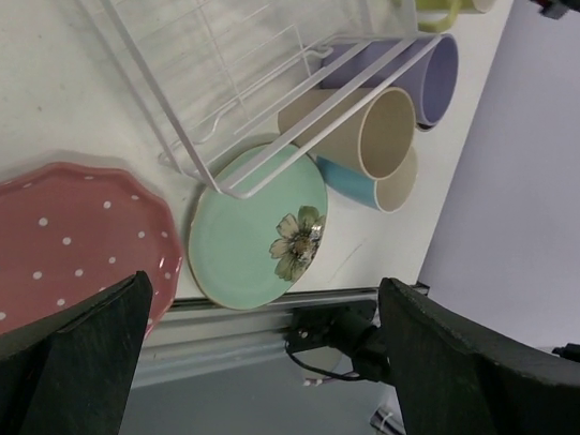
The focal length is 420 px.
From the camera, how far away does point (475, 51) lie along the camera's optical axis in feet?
2.337

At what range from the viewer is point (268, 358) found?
0.581 meters

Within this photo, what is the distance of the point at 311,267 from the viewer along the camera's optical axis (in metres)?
0.588

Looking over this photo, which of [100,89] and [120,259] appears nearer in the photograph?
[100,89]

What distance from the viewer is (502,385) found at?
66 mm

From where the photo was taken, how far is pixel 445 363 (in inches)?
3.51

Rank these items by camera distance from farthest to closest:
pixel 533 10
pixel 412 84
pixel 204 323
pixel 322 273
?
pixel 533 10 → pixel 322 273 → pixel 204 323 → pixel 412 84

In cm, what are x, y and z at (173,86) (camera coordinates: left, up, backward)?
(10.5, 11.8, -37.9)

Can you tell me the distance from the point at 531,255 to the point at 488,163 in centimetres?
18.4

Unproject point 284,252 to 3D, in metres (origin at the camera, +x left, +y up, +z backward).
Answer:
(0.007, -0.044, -0.529)

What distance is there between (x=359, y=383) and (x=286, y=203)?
1.491ft

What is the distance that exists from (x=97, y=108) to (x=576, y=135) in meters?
0.721

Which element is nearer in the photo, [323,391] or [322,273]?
[322,273]

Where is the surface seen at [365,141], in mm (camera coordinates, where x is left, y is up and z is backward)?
(-81, 81, -458)

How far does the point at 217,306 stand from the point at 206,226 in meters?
0.113

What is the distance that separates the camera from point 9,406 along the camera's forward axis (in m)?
0.071

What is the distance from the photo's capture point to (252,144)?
455 mm

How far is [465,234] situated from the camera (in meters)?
0.811

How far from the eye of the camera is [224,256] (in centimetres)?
46.5

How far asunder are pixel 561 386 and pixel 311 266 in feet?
1.757

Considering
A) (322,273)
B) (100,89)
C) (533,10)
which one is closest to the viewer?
(100,89)

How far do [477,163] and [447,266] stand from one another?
20.6cm
